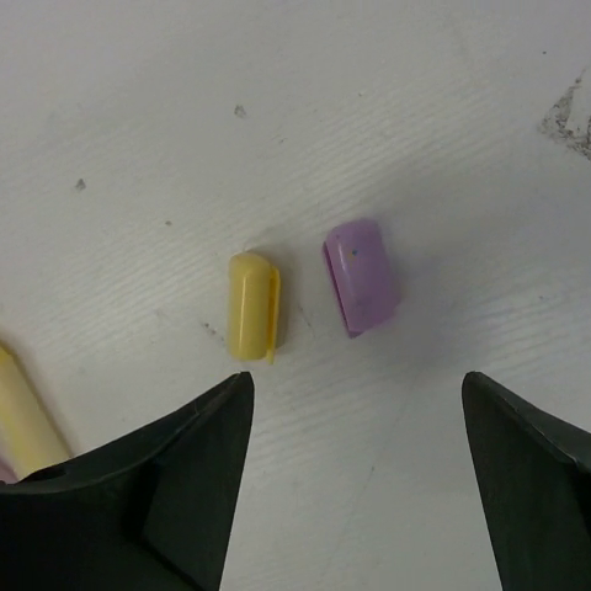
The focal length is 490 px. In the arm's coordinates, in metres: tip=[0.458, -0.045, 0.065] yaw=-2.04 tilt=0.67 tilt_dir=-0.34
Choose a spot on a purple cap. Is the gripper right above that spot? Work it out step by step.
Purple cap: at (362, 276)
Going straight down, the gripper lands at: (368, 329)
Offset right in the image: about -0.002 m
Offset up in the image: about 0.020 m
Image right, in the arm's axes = (cos(yaw), sin(yaw)) = (cos(-2.04), sin(-2.04)) = (-0.452, -0.892)
Image up, in the arm's axes = (-sin(yaw), cos(yaw)) = (0.892, -0.452)
Move = offset right * image right + offset up * image up = -0.002 * (-0.452, -0.892) + 0.020 * (0.892, -0.452) = (0.019, -0.007) m
Goal = tip + move = (0.458, -0.045) + (0.019, -0.007) = (0.477, -0.052) m
Length of the move = sqrt(0.019^2 + (-0.007)^2) = 0.02025 m
Lined up (within 0.02 m)? 0.02025 >= 0.02, so no
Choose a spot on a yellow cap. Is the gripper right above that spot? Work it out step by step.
Yellow cap: at (254, 305)
Going straight down, the gripper lands at: (368, 329)
Offset right in the image: about -0.043 m
Offset up in the image: about 0.008 m
Image right, in the arm's axes = (cos(yaw), sin(yaw)) = (cos(-2.04), sin(-2.04)) = (-0.452, -0.892)
Image up, in the arm's axes = (-sin(yaw), cos(yaw)) = (0.892, -0.452)
Move = offset right * image right + offset up * image up = -0.043 * (-0.452, -0.892) + 0.008 * (0.892, -0.452) = (0.027, 0.035) m
Goal = tip + move = (0.458, -0.045) + (0.027, 0.035) = (0.485, -0.010) m
Length of the move = sqrt(0.027^2 + 0.035^2) = 0.044 m
Lined up (within 0.02 m)? 0.044 >= 0.02, so no
